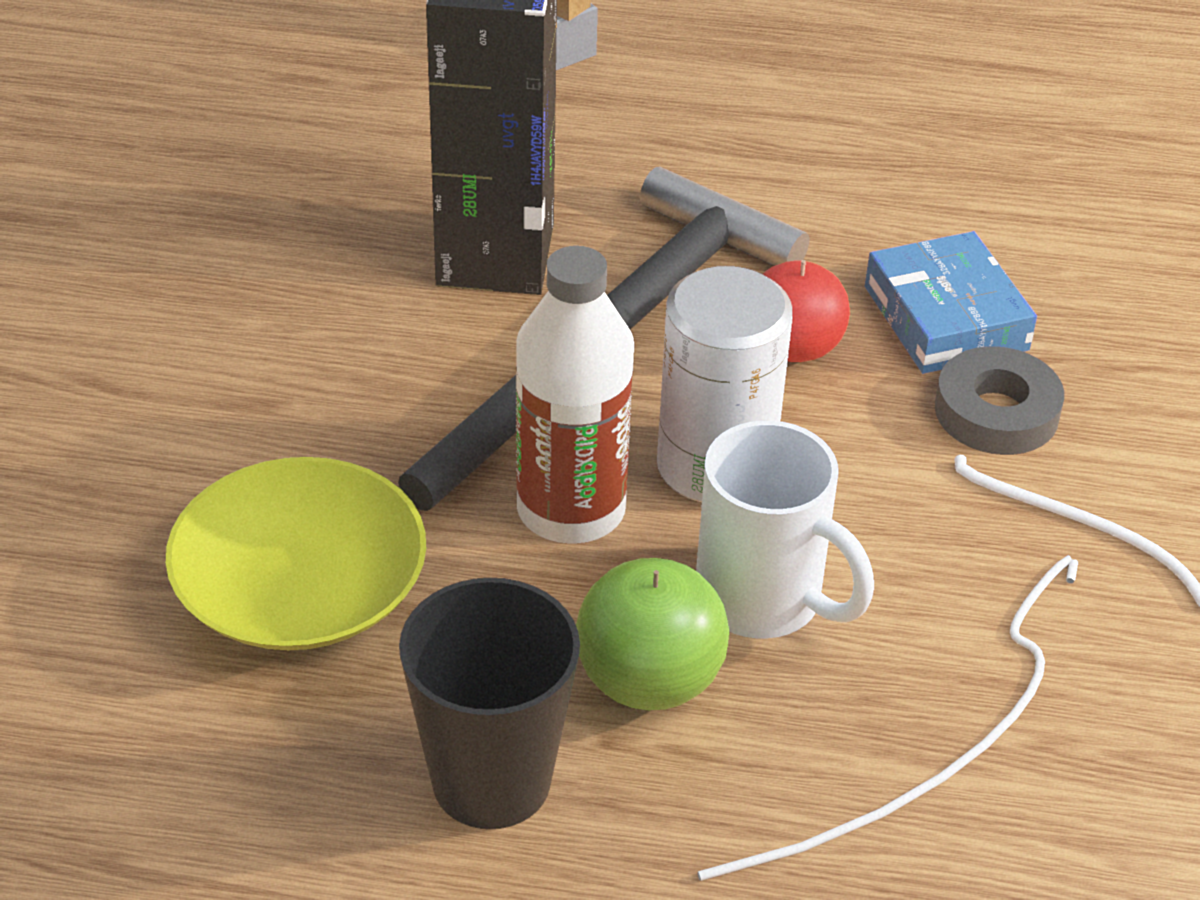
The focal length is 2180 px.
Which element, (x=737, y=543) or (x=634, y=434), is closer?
(x=737, y=543)

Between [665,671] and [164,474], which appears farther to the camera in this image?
[164,474]

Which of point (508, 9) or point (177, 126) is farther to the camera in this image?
point (177, 126)

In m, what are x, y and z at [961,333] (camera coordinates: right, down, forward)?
(0.211, -0.068, 1.272)

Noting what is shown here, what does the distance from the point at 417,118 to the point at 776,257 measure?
279mm

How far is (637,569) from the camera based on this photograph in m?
1.07

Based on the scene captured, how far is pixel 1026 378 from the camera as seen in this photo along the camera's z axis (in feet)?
4.12

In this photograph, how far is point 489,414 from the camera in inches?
47.80

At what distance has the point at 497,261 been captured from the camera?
4.306 ft

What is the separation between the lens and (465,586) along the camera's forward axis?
1.02m

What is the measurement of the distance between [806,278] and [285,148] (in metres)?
0.38

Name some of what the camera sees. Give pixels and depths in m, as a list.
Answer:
- mug (774, 544): 1.085 m

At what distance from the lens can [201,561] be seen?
45.06 inches

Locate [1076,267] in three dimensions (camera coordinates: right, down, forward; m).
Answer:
(0.298, -0.114, 1.361)

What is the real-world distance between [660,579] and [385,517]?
177 mm

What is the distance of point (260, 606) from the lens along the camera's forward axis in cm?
113.6

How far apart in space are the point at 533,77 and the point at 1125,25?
54.6 cm

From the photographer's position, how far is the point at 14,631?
1.12m
